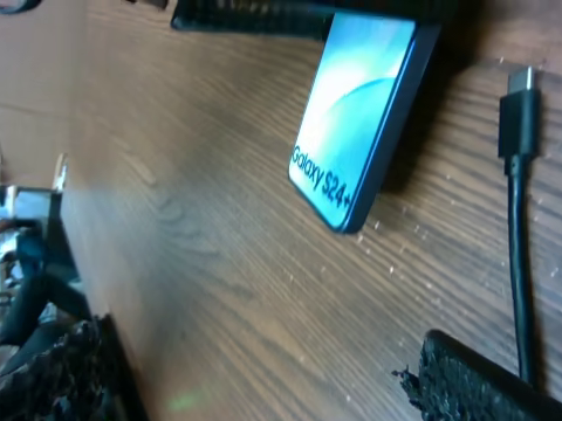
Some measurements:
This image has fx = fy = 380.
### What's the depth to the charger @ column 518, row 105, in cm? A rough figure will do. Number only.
12

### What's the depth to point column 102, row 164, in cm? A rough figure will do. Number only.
52

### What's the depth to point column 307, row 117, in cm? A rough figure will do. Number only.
17

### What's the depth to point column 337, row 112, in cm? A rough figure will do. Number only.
15

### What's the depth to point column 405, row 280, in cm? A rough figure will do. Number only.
15

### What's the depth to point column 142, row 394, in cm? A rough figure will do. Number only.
37

